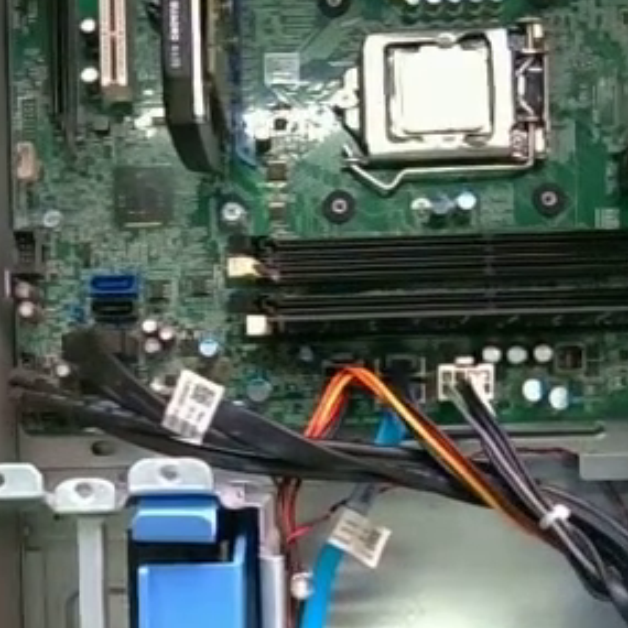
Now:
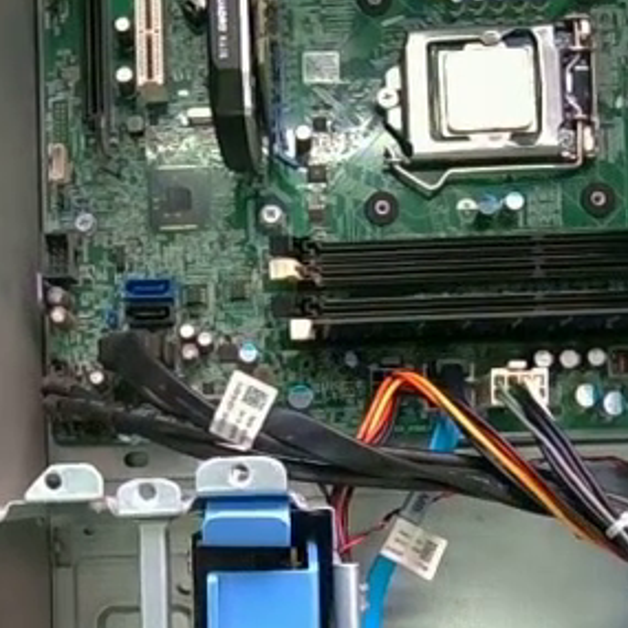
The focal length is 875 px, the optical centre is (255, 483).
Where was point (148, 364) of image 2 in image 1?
[105, 361]
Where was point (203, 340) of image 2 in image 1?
[165, 334]
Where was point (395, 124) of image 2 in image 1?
[353, 125]
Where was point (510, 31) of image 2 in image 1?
[465, 34]
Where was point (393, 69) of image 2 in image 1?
[351, 70]
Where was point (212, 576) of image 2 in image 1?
[144, 568]
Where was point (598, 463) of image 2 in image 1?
[544, 455]
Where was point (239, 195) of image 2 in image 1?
[201, 193]
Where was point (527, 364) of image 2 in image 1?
[475, 360]
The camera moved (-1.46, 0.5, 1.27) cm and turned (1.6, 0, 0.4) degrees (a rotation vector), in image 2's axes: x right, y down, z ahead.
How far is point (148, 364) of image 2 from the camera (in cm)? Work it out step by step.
In image 1: (105, 361)
Lens distortion: small
Without the rotation = (105, 361) rotated by (-1.6, 0, -0.4) degrees = (105, 387)
Parallax in x = 105 - 148 = -43 px
Pixels from centre = 105 - 255 = -150 px
Depth = (focal length · move right - pixels from centre · move ahead) / parallax = (875 · (-1.46) - (-150) · 1.27) / (-43) = (-1277.5 - (-190.5)) / (-43) = -1087 / (-43) = 25.3 cm
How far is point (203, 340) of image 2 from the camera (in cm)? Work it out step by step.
In image 1: (165, 334)
Lens distortion: small
Without the rotation = (165, 334) rotated by (-1.6, 0, -0.4) degrees = (164, 360)
Parallax in x = 164 - 203 = -39 px
Pixels from centre = 164 - 255 = -91 px
Depth = (focal length · move right - pixels from centre · move ahead) / parallax = (875 · (-1.46) - (-91) · 1.27) / (-39) = (-1277.5 - (-115.57)) / (-39) = -1161.93 / (-39) = 29.8 cm
